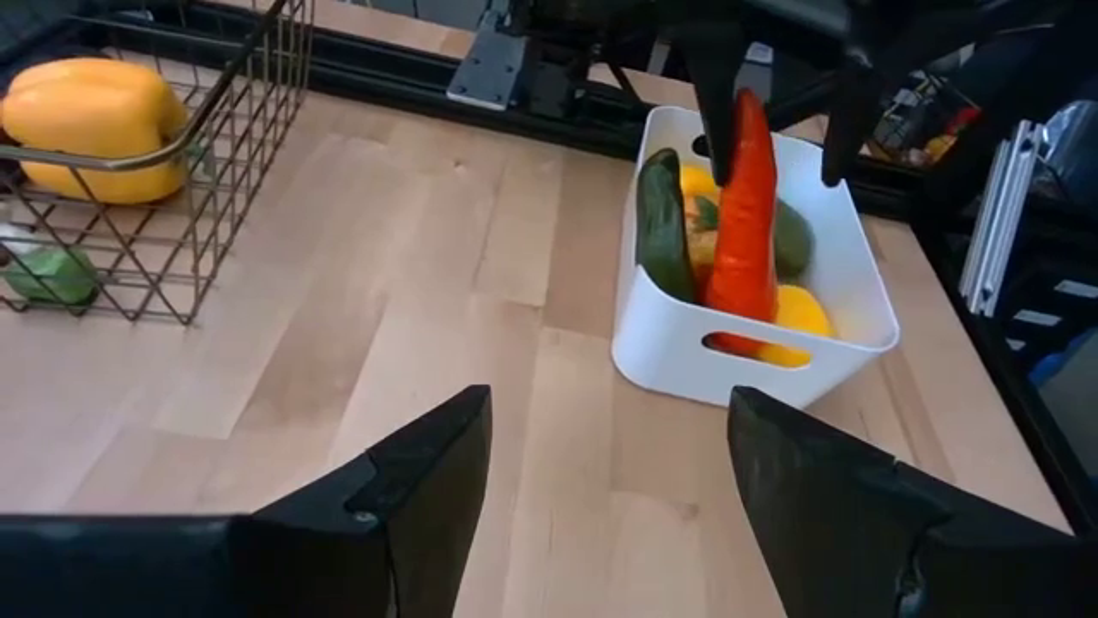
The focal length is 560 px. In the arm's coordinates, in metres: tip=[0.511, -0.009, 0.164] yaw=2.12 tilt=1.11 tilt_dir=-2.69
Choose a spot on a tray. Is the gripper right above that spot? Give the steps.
Tray: at (853, 273)
Going straight down, the gripper lands: below the picture
Offset right in the picture ≈ 0.190 m
Offset up in the picture ≈ 0.183 m
Picture right, in the arm's axes = (cos(yaw), sin(yaw)) = (cos(2.12), sin(2.12)) = (-0.522, 0.853)
Picture up, in the arm's axes = (-sin(yaw), cos(yaw)) = (-0.853, -0.522)
Move = offset right · picture right + offset up · picture up = 0.190 · (-0.522, 0.853) + 0.183 · (-0.853, -0.522) = (-0.255, 0.067) m
Target = tip + move = (0.511, -0.009) + (-0.255, 0.067) = (0.256, 0.058) m
Length of the move = √((-0.255)² + 0.067²) = 0.264 m
Lined up (within 0.02 m)? 0.264 ≥ 0.02, so no
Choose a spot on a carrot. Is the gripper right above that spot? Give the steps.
Carrot: at (743, 205)
Going straight down, the gripper lands: below the picture
Offset right in the picture ≈ 0.092 m
Offset up in the picture ≈ 0.160 m
Picture right, in the arm's axes = (cos(yaw), sin(yaw)) = (cos(2.12), sin(2.12)) = (-0.522, 0.853)
Picture up, in the arm's axes = (-sin(yaw), cos(yaw)) = (-0.853, -0.522)
Move = offset right · picture right + offset up · picture up = 0.092 · (-0.522, 0.853) + 0.160 · (-0.853, -0.522) = (-0.185, -0.005) m
Target = tip + move = (0.511, -0.009) + (-0.185, -0.005) = (0.326, -0.014) m
Length of the move = √((-0.185)² + (-0.005)²) = 0.185 m
Lined up (within 0.02 m)? 0.185 ≥ 0.02, so no
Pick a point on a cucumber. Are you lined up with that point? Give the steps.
Cucumber: at (663, 224)
Going straight down, the gripper lands: below the picture
Offset right in the picture ≈ 0.067 m
Offset up in the picture ≈ 0.184 m
Picture right, in the arm's axes = (cos(yaw), sin(yaw)) = (cos(2.12), sin(2.12)) = (-0.522, 0.853)
Picture up, in the arm's axes = (-sin(yaw), cos(yaw)) = (-0.853, -0.522)
Move = offset right · picture right + offset up · picture up = 0.067 · (-0.522, 0.853) + 0.184 · (-0.853, -0.522) = (-0.192, -0.039) m
Target = tip + move = (0.511, -0.009) + (-0.192, -0.039) = (0.319, -0.048) m
Length of the move = √((-0.192)² + (-0.039)²) = 0.196 m
Lined up (within 0.02 m)? 0.196 ≥ 0.02, so no
